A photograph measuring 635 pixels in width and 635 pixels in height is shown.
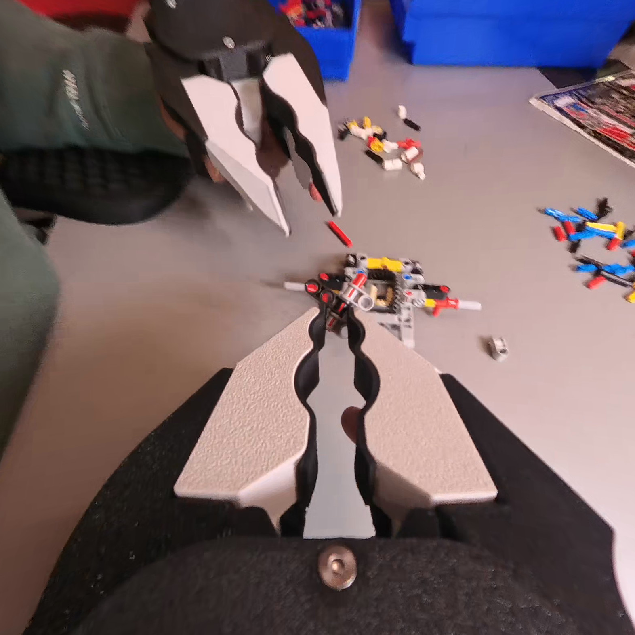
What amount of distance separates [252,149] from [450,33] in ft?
1.335

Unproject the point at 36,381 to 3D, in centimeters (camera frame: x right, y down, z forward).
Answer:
(-17.4, 4.1, 21.5)

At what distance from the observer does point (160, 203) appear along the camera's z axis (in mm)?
297

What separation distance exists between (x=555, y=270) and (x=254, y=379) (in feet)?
0.885

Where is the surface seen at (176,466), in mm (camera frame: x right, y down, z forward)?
(-29, 32, 68)

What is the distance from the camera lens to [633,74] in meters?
0.439

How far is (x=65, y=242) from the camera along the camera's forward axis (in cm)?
28.3

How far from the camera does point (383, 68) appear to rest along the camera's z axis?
1.494 feet

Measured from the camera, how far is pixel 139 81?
28.1 cm

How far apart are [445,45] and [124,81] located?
391 millimetres

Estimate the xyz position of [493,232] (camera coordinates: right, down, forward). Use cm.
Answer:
(15.5, -7.2, 27.7)

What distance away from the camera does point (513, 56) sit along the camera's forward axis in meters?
0.442

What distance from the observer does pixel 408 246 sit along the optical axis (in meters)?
0.271

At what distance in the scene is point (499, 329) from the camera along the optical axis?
223 millimetres

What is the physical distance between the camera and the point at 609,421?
183mm

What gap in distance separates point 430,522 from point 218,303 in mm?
215
